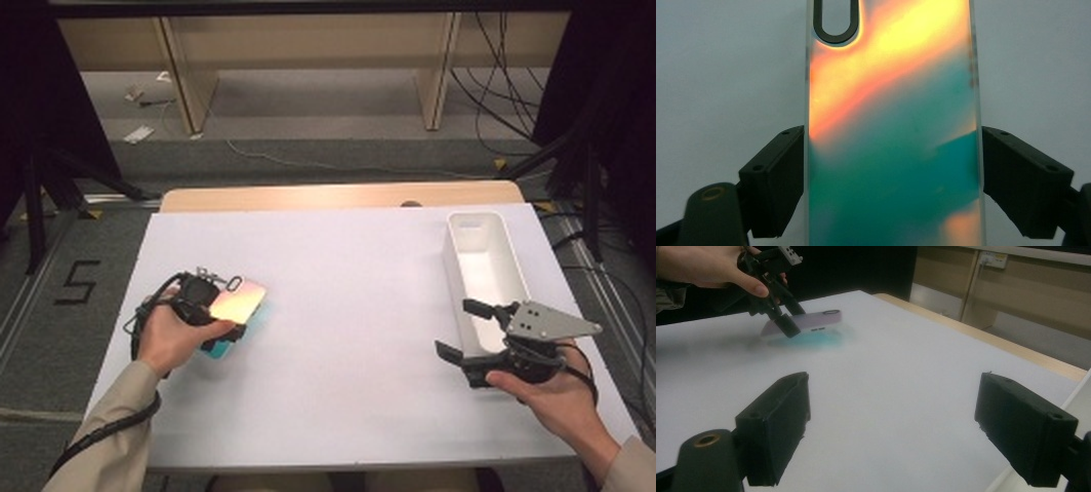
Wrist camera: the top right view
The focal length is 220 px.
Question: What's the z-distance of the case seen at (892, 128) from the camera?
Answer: 3.1 in.

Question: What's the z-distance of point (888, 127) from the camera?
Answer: 3.1 in.

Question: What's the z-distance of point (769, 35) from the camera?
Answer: 5.4 in.

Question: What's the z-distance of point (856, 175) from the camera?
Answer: 3.1 in.

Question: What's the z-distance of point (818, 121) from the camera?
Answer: 3.1 in.

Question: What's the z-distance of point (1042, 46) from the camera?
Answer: 5.6 in.

